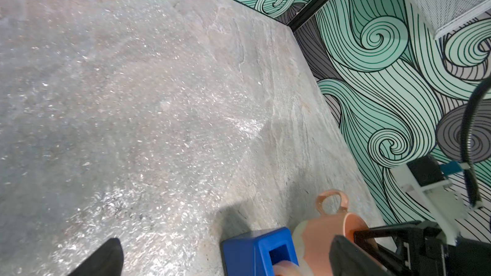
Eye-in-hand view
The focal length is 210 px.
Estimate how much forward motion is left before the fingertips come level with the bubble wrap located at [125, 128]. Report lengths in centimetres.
Close to 15.5 centimetres.
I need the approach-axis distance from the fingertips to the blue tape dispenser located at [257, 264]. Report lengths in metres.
Estimated 0.067 metres.
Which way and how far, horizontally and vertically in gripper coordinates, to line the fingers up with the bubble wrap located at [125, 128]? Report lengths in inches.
Go 4.7 inches left and 1.1 inches down.
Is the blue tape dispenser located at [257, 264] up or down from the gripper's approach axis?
Move the gripper down.
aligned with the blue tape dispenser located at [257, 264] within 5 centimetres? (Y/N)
N.
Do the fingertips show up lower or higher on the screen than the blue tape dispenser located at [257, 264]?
In the shot, the fingertips appear higher than the blue tape dispenser located at [257, 264].
